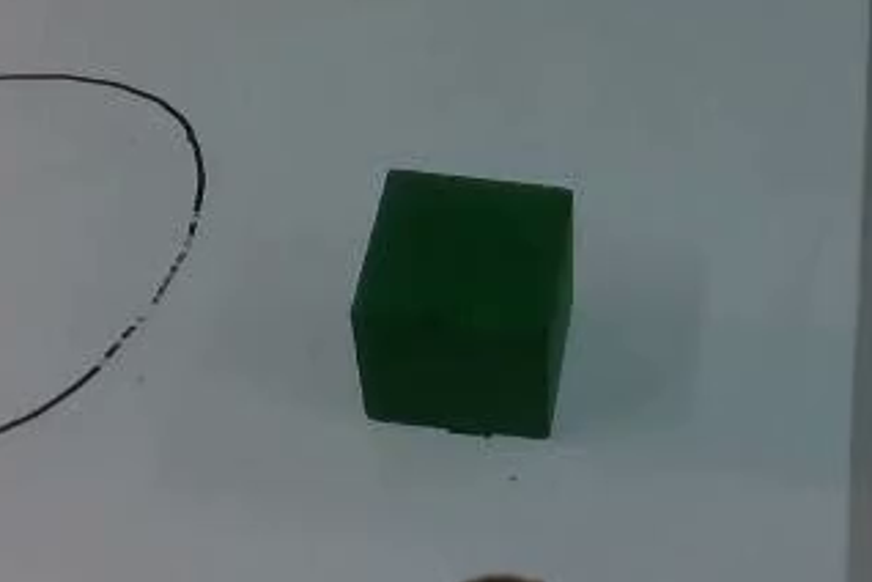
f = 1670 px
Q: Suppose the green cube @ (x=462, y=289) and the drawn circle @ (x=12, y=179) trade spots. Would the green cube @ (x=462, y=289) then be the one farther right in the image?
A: No.
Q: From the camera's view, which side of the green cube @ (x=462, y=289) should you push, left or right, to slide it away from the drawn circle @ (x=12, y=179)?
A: Left.
